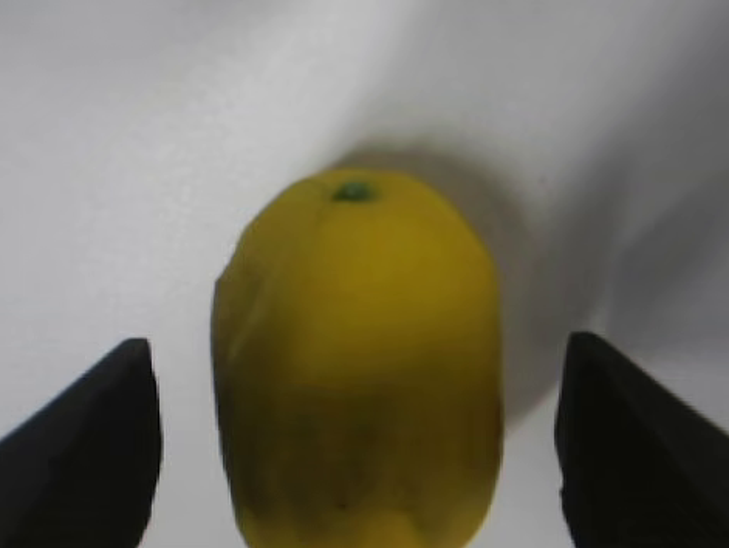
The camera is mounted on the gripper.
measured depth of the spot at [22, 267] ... 6.2 inches
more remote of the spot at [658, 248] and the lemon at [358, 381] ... the spot at [658, 248]
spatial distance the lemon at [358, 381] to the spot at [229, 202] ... 2.2 inches
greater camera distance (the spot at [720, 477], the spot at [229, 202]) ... the spot at [229, 202]
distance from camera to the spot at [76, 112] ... 5.5 inches
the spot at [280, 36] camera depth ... 5.0 inches
